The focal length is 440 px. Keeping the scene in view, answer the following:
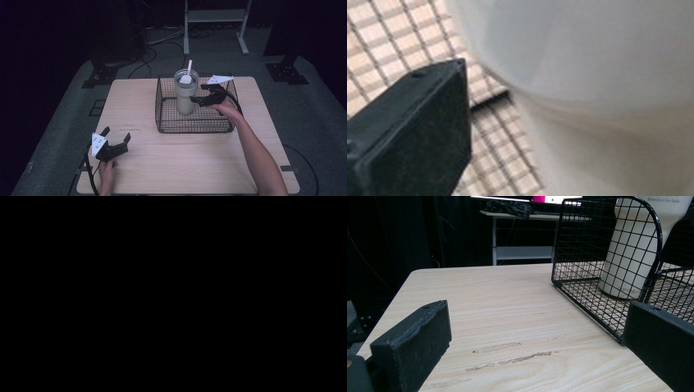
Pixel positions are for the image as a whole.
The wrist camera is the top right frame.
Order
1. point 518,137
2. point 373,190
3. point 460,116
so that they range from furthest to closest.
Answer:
point 518,137
point 460,116
point 373,190

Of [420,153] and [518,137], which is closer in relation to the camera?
[420,153]

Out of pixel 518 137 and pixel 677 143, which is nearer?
pixel 677 143

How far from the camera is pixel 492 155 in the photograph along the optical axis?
274 mm

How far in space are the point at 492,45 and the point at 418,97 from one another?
0.060ft

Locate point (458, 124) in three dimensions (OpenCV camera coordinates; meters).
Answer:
(-0.012, 0.005, 0.094)

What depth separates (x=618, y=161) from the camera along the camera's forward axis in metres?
0.116

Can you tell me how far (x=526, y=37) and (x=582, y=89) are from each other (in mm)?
15

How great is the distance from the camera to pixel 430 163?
0.274ft

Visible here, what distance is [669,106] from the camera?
0.085 meters

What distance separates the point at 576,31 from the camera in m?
0.075

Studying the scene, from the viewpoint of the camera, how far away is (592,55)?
0.255 feet

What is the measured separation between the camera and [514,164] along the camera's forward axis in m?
0.265

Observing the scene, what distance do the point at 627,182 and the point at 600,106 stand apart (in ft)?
0.152

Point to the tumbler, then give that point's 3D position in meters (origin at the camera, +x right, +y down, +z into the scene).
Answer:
(627,57), at (0.019, -0.007, 0.076)

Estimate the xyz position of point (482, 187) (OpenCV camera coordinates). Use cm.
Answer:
(-2.0, 4.9, 26.0)

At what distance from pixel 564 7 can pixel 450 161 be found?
0.039 meters

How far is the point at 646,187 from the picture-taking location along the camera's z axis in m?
0.126
